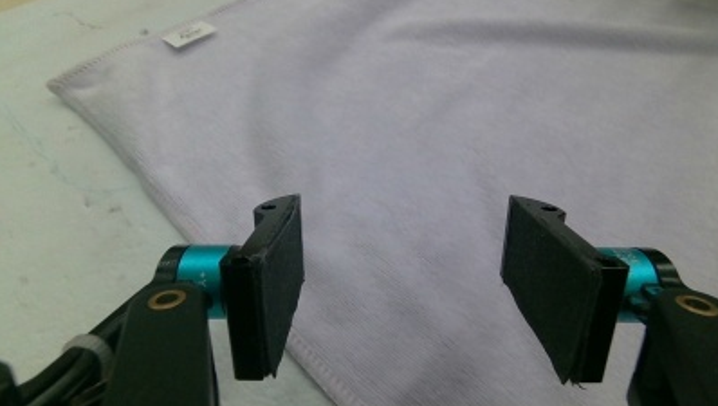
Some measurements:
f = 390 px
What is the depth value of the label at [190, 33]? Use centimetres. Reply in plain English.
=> The distance between the lens and the label at [190, 33] is 25.7 centimetres.
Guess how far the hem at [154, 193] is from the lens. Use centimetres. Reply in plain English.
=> The distance between the lens and the hem at [154, 193] is 17.9 centimetres.
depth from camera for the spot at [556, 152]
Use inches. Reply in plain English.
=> The spot at [556, 152] sits 7.7 inches from the camera.
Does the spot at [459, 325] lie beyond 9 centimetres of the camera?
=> yes
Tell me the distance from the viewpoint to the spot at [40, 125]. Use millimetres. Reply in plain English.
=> The spot at [40, 125] lies at roughly 206 millimetres from the camera.
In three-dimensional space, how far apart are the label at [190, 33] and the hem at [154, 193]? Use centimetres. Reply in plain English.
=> Between the label at [190, 33] and the hem at [154, 193], the distance is 13.3 centimetres.
